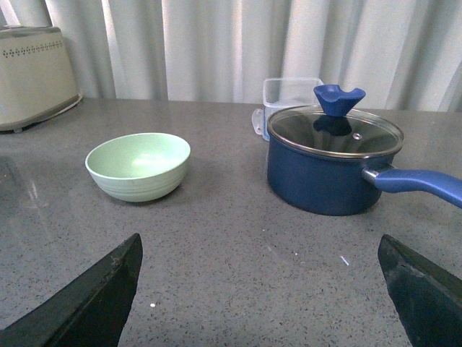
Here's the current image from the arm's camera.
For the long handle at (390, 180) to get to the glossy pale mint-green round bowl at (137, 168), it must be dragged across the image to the left.
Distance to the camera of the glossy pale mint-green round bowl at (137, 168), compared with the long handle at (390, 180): farther.
